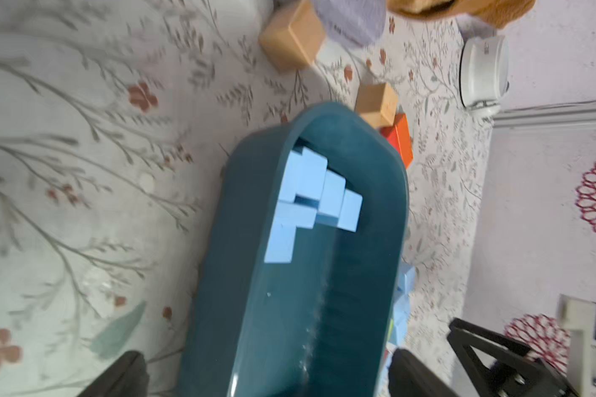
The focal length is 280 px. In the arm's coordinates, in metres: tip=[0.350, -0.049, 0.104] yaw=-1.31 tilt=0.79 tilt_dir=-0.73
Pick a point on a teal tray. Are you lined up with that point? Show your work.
Teal tray: at (275, 393)
Going straight down, the gripper lands at: (169, 287)
Error right in the picture: about 0.084 m
Error up in the picture: about -0.102 m
Picture right, in the arm's axes = (cos(yaw), sin(yaw)) = (cos(-1.31), sin(-1.31)) = (0.258, -0.966)
Picture up, in the arm's axes = (-sin(yaw), cos(yaw)) = (0.966, 0.258)
Move = error right * picture right + error up * picture up = 0.084 * (0.258, -0.966) + (-0.102) * (0.966, 0.258) = (-0.077, -0.107) m
Goal = tip + move = (0.350, -0.049) + (-0.077, -0.107) = (0.273, -0.156) m
Distance to move = sqrt((-0.077)^2 + (-0.107)^2) = 0.132 m
Lined up (within 0.02 m)? 0.132 >= 0.02, so no
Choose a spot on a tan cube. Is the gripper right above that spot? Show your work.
Tan cube: at (292, 37)
Going straight down, the gripper lands at: (169, 287)
Error right in the picture: about 0.072 m
Error up in the picture: about 0.145 m
Picture right, in the arm's axes = (cos(yaw), sin(yaw)) = (cos(-1.31), sin(-1.31)) = (0.258, -0.966)
Picture up, in the arm's axes = (-sin(yaw), cos(yaw)) = (0.966, 0.258)
Move = error right * picture right + error up * picture up = 0.072 * (0.258, -0.966) + 0.145 * (0.966, 0.258) = (0.159, -0.032) m
Goal = tip + move = (0.350, -0.049) + (0.159, -0.032) = (0.509, -0.081) m
Distance to move = sqrt(0.159^2 + (-0.032)^2) = 0.162 m
Lined up (within 0.02 m)? 0.162 >= 0.02, so no
